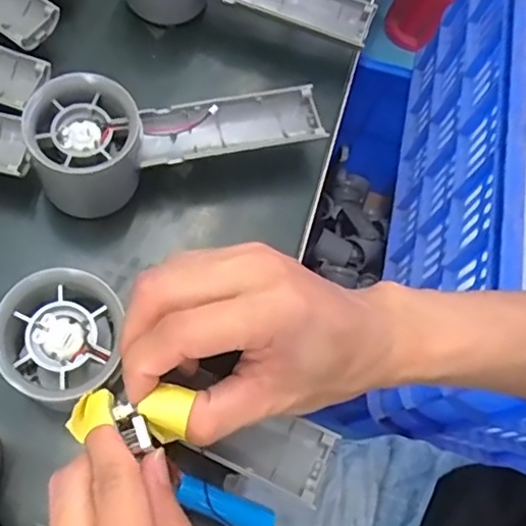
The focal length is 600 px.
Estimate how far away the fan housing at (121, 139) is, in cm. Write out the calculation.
Endpoints: (41, 184), (312, 85)
Actual span ≈ 15.6 cm
Apparent span = √((312 - 41)² + (184 - 85)²) = 289 px
Depth = focal length · actual span / apparent span = 600 · 15.6 / 289 = 32.4 cm
